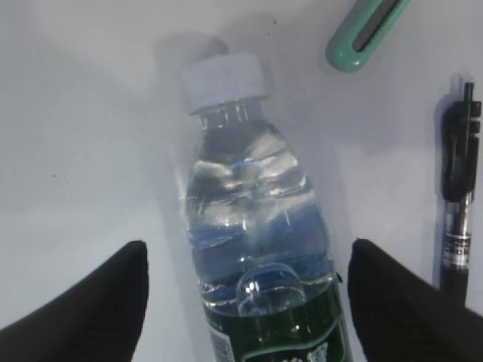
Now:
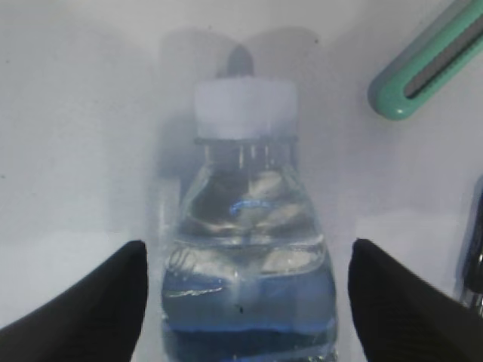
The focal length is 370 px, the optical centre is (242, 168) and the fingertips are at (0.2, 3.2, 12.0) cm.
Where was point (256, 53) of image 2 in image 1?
[230, 41]
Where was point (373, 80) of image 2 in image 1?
[328, 44]
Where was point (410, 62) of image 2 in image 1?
[353, 24]
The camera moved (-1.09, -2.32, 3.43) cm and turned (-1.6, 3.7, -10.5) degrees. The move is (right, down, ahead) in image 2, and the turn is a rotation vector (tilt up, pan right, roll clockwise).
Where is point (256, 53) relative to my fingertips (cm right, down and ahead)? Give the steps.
In image 1: (230, 41)
Lens distortion: small
Without the rotation = (230, 41) rotated by (1.6, -3.7, 10.5) degrees = (231, 27)
Disparity in y = 27 − 53 = -26 px
Pixels from centre = 27 − 168 = -141 px
Depth = (focal length × move down − pixels from centre × move ahead) ÷ disparity = (370 × (-2.32) − (-141) × 3.43) ÷ (-26) = (-858.4 − (-483.63)) ÷ (-26) = -374.77 ÷ (-26) = 14.4 cm
Right of the camera = (x − centre x) × depth ÷ focal length = (256 − 242) × 14.4 ÷ 370 = 0.5 cm
Down from the camera = (y − centre y) × depth ÷ focal length = (53 − 168) × 14.4 ÷ 370 = -4.5 cm
Offset = (right, down, depth) − fingertips = (0.5, -4.5, 14.4) − (0.2, 3.2, 12.0) = (0.3, -7.7, 2.4) cm
Between the fingers? no
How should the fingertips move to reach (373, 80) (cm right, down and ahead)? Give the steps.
In image 1: (328, 44)
Lens distortion: small
Without the rotation = (328, 44) rotated by (1.6, -3.7, 10.5) degrees = (326, 50)
Disparity in x = 326 − 373 = -47 px
Pixels from centre = 326 − 242 = 84 px
Depth = (focal length × move right − pixels from centre × move ahead) ÷ disparity = (370 × (-1.09) − 84 × 3.43) ÷ (-47) = (-403.3 − 288.12) ÷ (-47) = -691.42 ÷ (-47) = 14.7 cm
Right of the camera = (x − centre x) × depth ÷ focal length = (373 − 242) × 14.7 ÷ 370 = 5.2 cm
Down from the camera = (y − centre y) × depth ÷ focal length = (80 − 168) × 14.7 ÷ 370 = -3.5 cm
Offset = (right, down, depth) − fingertips = (5.2, -3.5, 14.7) − (0.2, 3.2, 12.0) = (5.0, -6.7, 2.7) cm
Between the fingers? no
